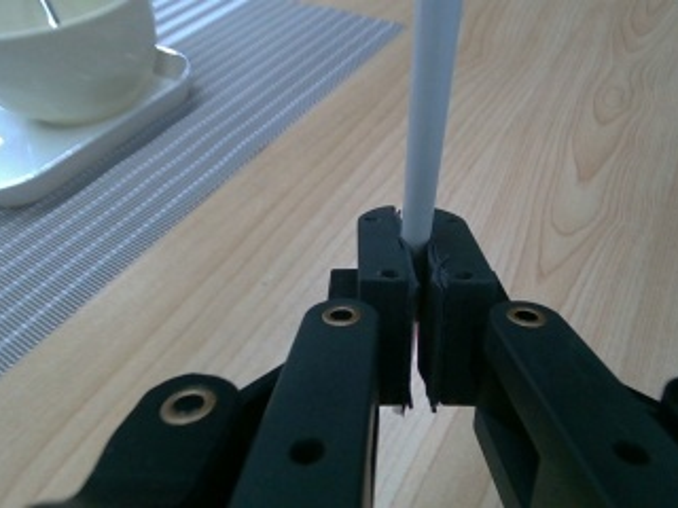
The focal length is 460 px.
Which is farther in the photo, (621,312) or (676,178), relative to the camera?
(676,178)

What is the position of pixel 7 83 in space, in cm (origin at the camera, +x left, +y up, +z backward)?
(17.2, 8.9, -25.3)

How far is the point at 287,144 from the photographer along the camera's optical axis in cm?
27.1

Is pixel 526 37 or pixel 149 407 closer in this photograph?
pixel 149 407

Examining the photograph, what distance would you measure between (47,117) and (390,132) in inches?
7.93

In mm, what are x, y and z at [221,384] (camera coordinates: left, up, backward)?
(16, -18, -65)

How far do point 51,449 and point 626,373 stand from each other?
211mm

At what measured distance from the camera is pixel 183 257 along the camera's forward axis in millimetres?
224

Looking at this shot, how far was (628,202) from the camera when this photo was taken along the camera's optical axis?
0.713 feet

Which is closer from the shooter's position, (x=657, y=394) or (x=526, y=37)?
(x=657, y=394)

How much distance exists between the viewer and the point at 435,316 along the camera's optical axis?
0.273ft

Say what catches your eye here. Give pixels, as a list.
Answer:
- white chopstick (429, 117)

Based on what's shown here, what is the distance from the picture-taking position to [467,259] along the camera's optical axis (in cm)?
8.7

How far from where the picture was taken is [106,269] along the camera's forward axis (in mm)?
223

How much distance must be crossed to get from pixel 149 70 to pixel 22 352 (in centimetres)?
18.7

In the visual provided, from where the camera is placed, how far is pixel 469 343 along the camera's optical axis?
3.23 inches

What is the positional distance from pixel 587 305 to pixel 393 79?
19.9 cm

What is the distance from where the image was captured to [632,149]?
0.24 meters
